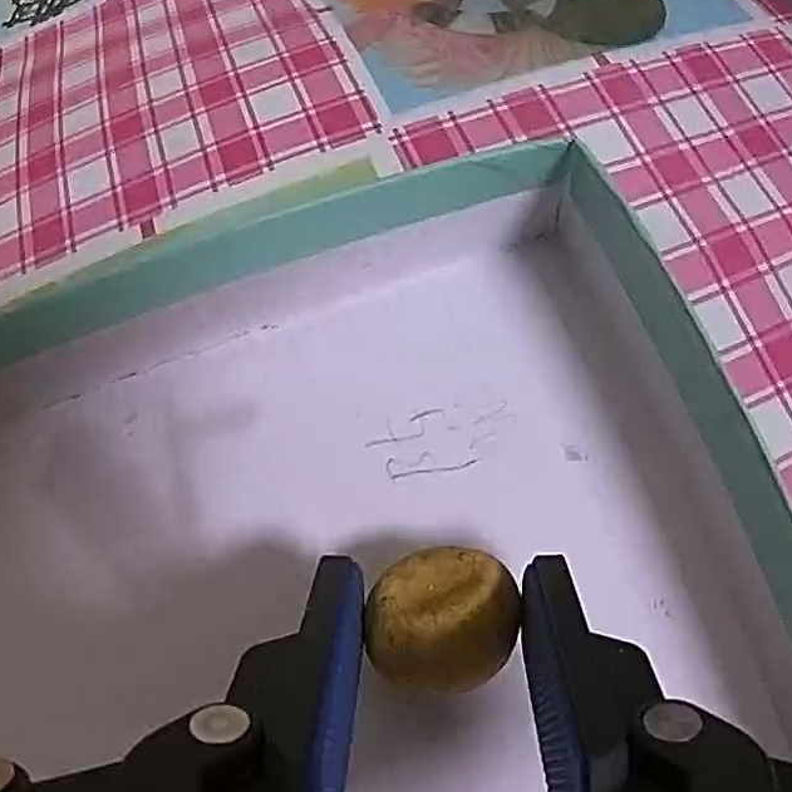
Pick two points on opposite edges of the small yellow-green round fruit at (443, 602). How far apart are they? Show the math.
True size ~ 2.3 cm
Edges: (435, 693), (449, 546)
Size in pixels = sqrt((449 - 435)**2 + (693 - 546)**2) = 148 px
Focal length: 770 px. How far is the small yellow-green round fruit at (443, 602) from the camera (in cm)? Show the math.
Depth = focal length * true size / size in pixels = 770 * 2.3 / 148 = 12.0 cm
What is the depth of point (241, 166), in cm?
17.7
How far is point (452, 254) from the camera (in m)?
0.16
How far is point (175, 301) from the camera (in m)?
0.15
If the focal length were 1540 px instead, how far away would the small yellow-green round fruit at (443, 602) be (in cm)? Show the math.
Depth = focal length * true size / size in pixels = 1540 * 2.3 / 148 = 23.9 cm
